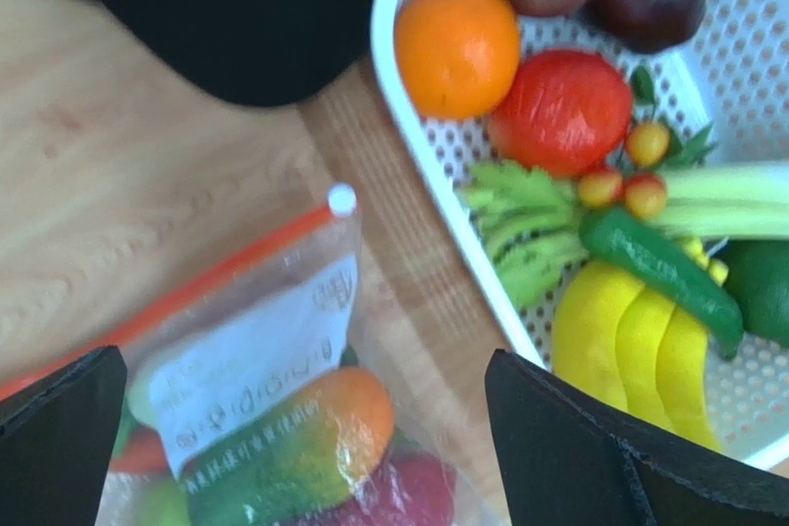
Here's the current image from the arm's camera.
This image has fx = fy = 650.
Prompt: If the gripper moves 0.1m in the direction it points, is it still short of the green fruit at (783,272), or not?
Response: yes

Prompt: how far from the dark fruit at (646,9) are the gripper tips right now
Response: 0.335m

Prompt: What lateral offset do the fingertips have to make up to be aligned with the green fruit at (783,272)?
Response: 0.287m to the right

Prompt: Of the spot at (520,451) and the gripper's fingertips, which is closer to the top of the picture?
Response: the gripper's fingertips

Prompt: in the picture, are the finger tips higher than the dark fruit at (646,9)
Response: no

